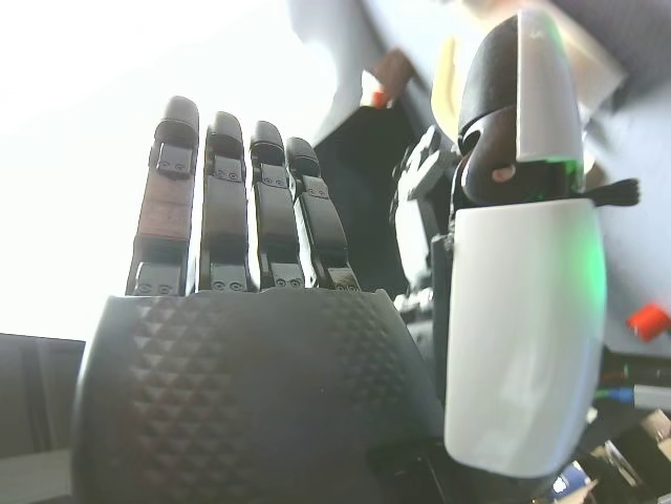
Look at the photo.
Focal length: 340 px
Subtracting the depth of the spot at <154, 80> from that of the spot at <73, 279> gives 12 centimeters.
The spot at <297, 113> is at a depth of 57 centimeters.
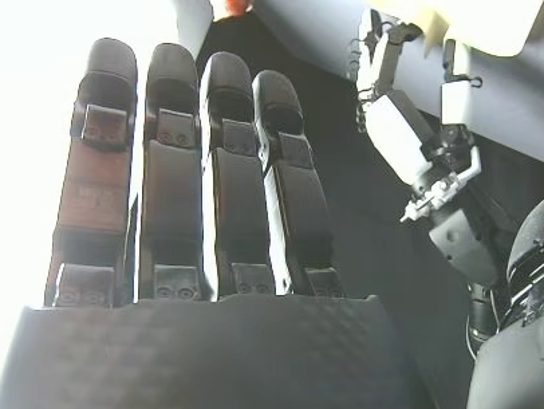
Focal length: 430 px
The spot at <30, 66> is at a depth of 54 centimeters.
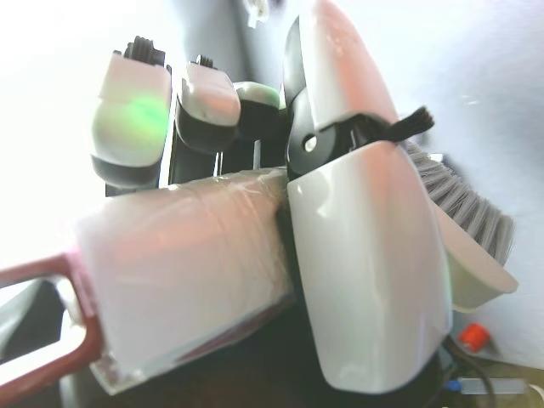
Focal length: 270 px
The spot at <503, 341> is at a depth of 33 centimeters.
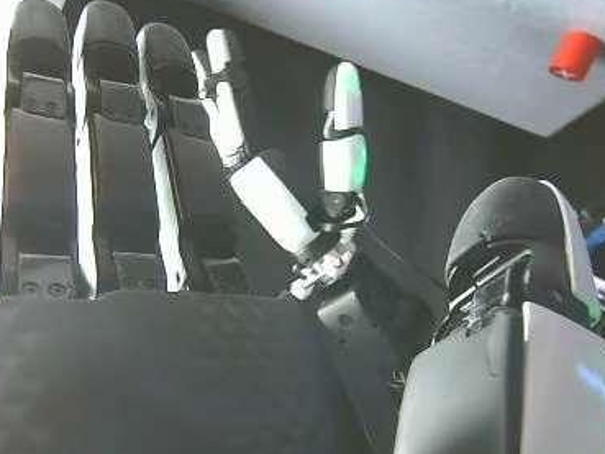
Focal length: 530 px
The spot at <528, 145> is at a depth of 87 centimeters.
